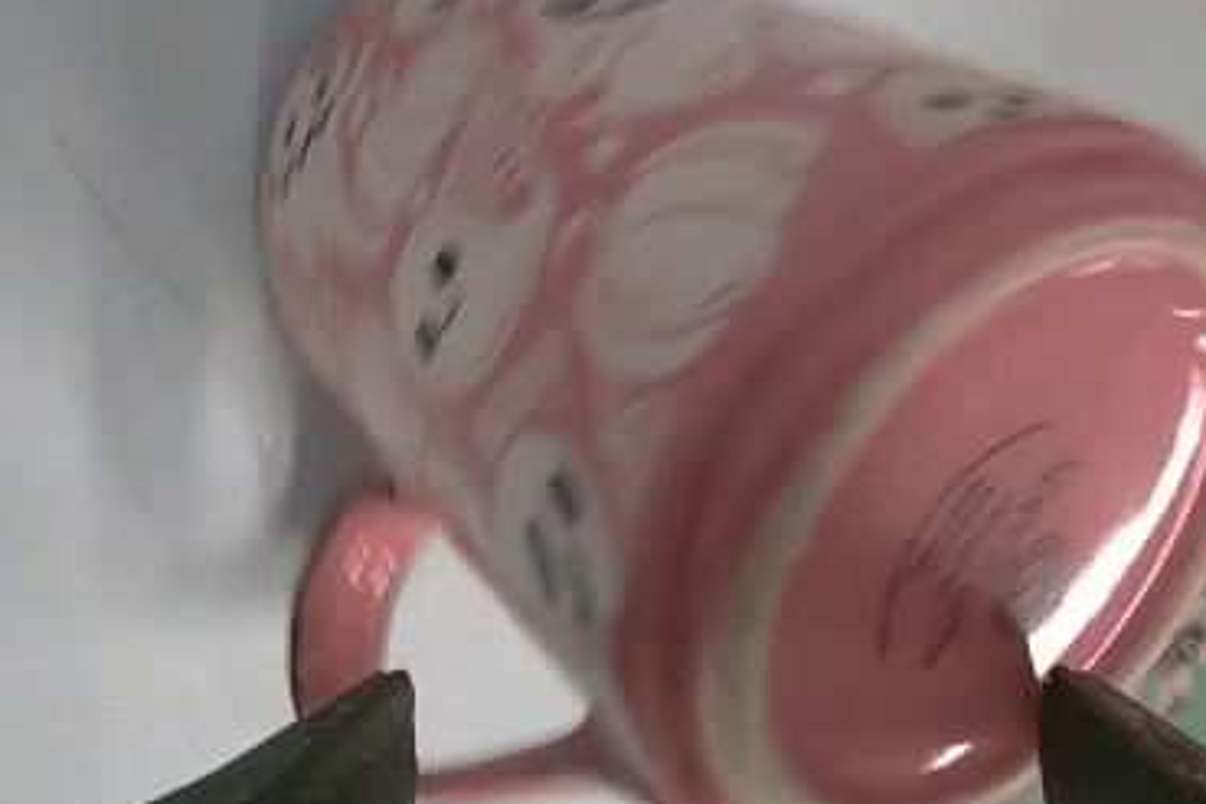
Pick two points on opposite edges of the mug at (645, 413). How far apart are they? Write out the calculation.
True span ≈ 13.2 cm
Edges: (274, 283), (1187, 603)
Span in pixels = √((1187 - 274)² + (603 - 283)²) = 967 px
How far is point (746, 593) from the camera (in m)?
0.114
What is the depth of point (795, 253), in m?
0.113
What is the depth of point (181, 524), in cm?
20.3
